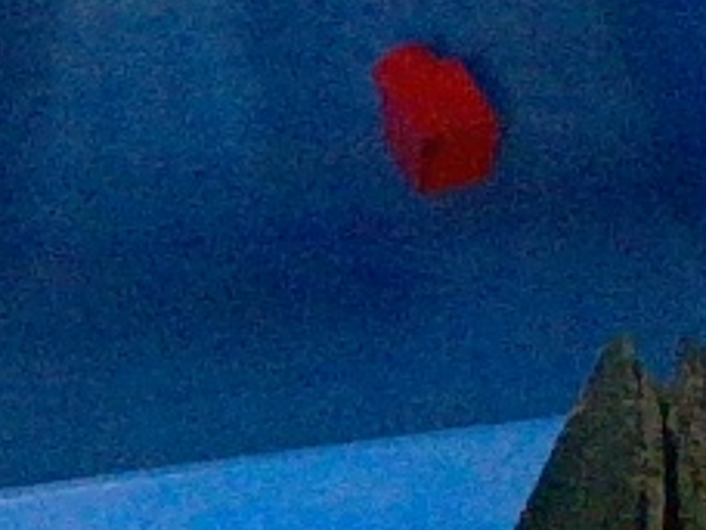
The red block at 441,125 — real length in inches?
2.4
